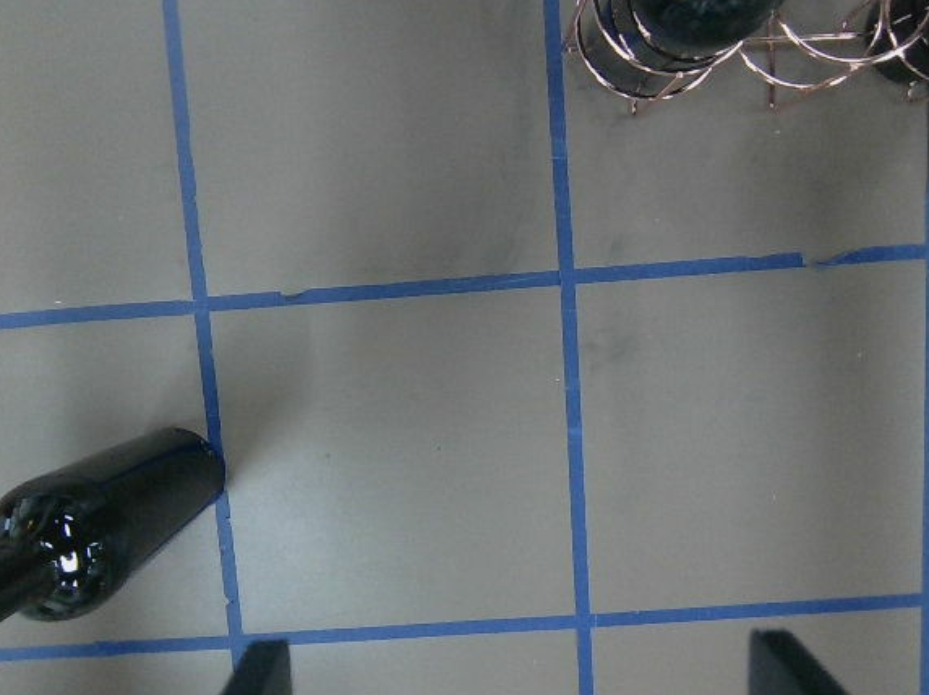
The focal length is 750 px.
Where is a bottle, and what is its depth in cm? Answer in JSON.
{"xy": [68, 535], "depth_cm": 35.1}
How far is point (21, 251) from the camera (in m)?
0.50
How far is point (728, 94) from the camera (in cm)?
47.4
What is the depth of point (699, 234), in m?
0.49
